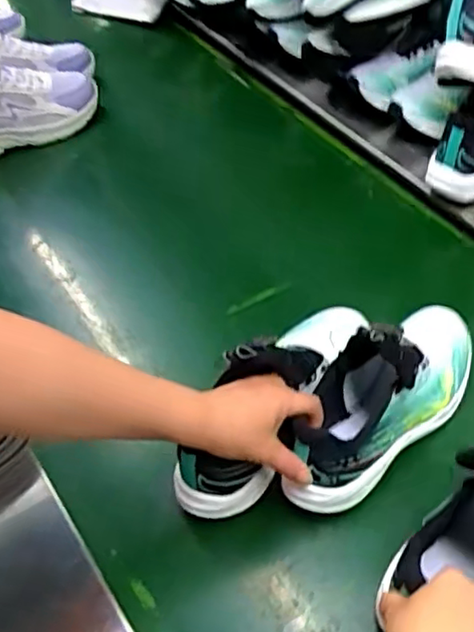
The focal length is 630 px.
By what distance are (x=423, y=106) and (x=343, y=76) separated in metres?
0.147

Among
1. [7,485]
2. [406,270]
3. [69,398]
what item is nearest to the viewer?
[69,398]

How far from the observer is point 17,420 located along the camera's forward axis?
405mm

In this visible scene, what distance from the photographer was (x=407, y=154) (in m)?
0.884

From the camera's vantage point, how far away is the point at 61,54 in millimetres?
1075

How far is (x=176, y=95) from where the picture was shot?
4.248 ft

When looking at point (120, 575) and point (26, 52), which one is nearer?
point (120, 575)

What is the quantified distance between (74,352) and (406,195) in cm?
58.2

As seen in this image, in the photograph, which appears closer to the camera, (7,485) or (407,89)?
(7,485)

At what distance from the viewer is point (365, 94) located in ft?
3.000

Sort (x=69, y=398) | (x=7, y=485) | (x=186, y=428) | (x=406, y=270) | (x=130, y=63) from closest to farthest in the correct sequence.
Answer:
(x=69, y=398) → (x=186, y=428) → (x=7, y=485) → (x=406, y=270) → (x=130, y=63)

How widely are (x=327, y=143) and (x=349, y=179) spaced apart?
77mm

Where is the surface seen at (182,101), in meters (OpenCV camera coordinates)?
(-0.092, -0.396, 1.285)

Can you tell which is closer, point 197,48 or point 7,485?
point 7,485

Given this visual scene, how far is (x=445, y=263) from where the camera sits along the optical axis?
81.7cm

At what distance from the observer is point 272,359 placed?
1.712ft

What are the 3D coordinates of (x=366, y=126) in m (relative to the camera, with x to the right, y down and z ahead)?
(0.189, -0.266, 0.926)

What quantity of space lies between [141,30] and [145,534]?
1.018 metres

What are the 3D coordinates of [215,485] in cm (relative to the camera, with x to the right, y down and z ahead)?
(-1.7, 14.5, 52.8)

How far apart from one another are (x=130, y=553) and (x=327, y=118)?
694 mm

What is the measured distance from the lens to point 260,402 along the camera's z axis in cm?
49.6

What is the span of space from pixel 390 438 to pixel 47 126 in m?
0.716

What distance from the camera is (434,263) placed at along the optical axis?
831 millimetres
